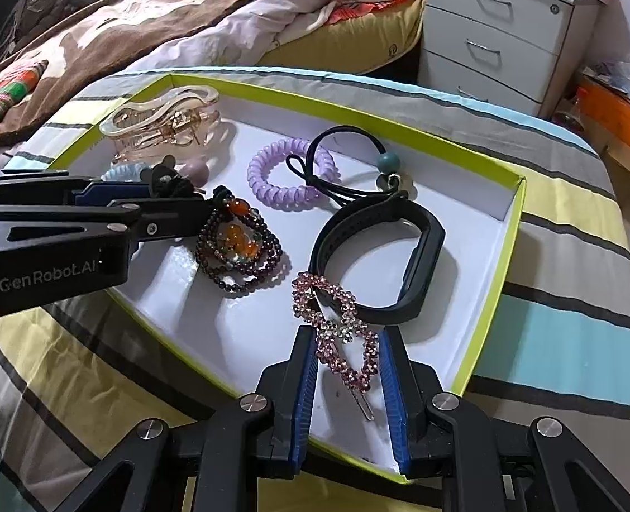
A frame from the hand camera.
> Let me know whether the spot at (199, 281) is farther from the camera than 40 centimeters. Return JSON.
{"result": false}
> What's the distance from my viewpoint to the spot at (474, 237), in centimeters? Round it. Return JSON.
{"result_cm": 17}
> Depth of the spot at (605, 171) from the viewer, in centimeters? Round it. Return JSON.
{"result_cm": 19}
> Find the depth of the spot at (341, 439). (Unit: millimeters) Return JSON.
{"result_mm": 119}
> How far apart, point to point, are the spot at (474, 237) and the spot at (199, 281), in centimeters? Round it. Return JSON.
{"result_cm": 14}
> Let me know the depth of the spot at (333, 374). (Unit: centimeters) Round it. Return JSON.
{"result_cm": 13}
